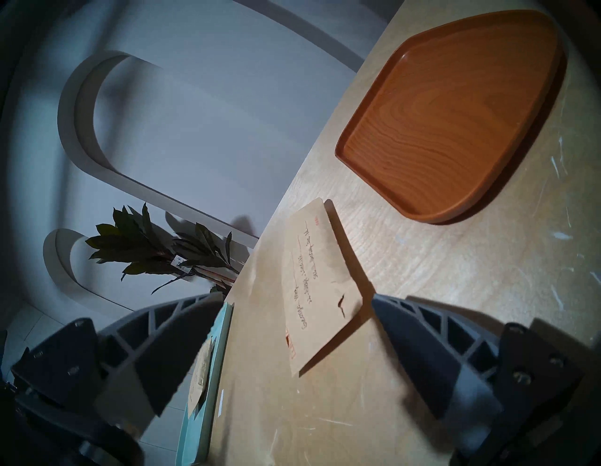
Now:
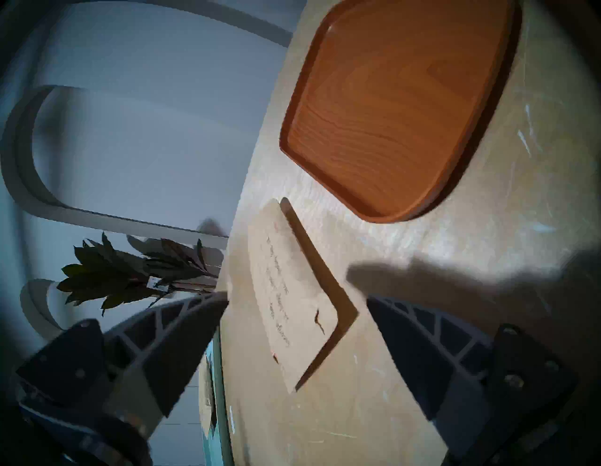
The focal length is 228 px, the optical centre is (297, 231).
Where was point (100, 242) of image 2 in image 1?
[139, 211]
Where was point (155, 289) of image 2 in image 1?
[178, 268]
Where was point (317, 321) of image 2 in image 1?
[339, 306]
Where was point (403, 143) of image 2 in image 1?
[454, 158]
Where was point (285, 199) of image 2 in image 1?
[329, 200]
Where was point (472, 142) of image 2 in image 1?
[513, 163]
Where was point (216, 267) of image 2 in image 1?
[239, 262]
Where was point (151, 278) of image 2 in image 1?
[177, 257]
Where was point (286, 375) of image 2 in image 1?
[294, 357]
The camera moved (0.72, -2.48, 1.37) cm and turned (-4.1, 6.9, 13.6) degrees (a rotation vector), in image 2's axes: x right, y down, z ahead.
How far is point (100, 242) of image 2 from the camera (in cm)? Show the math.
Same point in image 1: (139, 211)
Lens distortion: too large to triangulate
Estimated depth ≈ 127.4 cm
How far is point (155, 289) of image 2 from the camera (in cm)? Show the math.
Same point in image 1: (178, 268)
Lens distortion: too large to triangulate
Estimated depth ≈ 133.3 cm
